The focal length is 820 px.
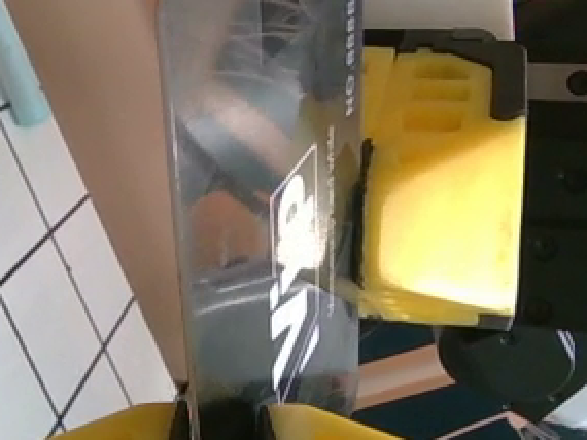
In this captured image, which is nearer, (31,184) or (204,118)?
(204,118)

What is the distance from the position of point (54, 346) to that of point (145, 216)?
215mm

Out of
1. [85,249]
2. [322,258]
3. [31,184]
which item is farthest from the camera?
[85,249]

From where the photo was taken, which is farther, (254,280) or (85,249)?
(85,249)

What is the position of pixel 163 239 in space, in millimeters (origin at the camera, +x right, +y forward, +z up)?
(-123, 763, -18)

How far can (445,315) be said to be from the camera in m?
0.15

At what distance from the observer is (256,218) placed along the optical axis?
0.09m

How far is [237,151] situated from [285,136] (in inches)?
0.42

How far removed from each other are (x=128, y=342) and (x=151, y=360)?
4.3 cm

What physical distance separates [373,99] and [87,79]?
609mm

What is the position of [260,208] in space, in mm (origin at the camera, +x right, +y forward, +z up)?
(-4, 89, 1)

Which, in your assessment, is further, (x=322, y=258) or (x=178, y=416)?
(x=322, y=258)

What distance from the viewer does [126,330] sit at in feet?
2.26

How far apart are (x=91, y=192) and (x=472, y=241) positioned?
2.126 ft

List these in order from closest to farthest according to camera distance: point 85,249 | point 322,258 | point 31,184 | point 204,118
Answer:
1. point 204,118
2. point 322,258
3. point 31,184
4. point 85,249

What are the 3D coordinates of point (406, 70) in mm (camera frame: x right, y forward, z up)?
(22, 161, 29)

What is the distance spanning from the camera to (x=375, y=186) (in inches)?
4.92

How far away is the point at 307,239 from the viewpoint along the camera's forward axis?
0.10m

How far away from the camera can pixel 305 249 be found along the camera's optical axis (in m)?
0.10

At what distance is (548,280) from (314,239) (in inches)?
4.29

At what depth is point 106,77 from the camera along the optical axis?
0.71m

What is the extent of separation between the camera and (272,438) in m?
0.08

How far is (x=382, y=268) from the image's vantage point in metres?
0.13
